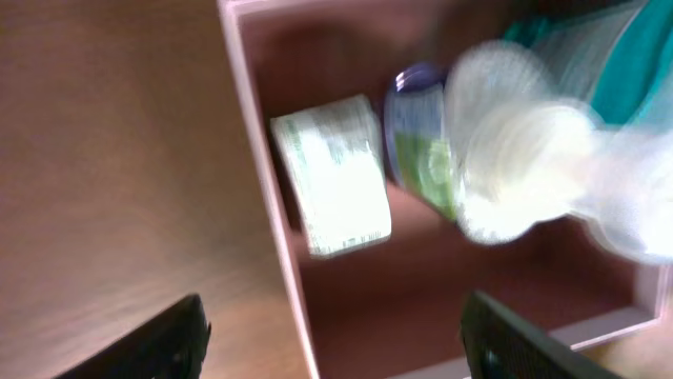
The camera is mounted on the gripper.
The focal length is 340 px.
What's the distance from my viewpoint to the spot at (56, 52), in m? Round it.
0.19
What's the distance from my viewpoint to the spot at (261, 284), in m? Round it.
0.24
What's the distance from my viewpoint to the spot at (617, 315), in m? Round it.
0.19
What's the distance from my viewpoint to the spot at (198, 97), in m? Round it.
0.21
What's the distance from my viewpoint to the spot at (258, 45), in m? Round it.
0.20
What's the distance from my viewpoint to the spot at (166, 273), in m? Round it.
0.23
